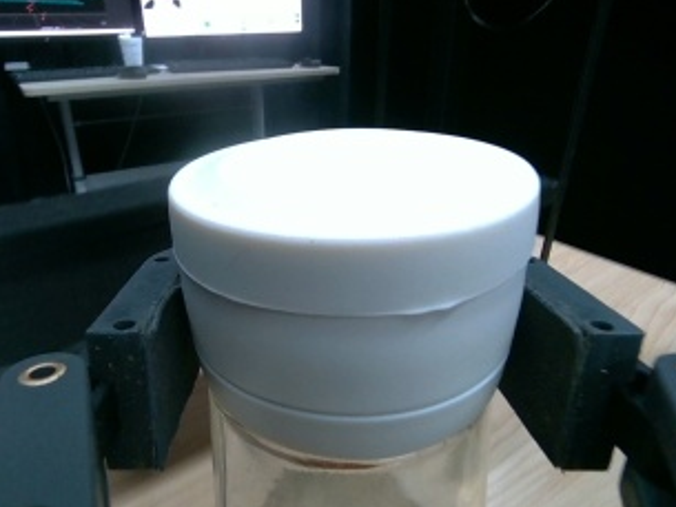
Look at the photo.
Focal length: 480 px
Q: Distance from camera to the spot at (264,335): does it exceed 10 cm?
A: no
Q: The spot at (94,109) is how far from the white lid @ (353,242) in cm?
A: 183.8 cm
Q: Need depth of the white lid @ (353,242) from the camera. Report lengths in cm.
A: 5.7 cm
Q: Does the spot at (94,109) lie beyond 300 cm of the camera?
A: no
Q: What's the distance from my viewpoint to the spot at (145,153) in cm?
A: 176.3 cm
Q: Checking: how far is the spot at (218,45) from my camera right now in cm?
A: 183.5 cm
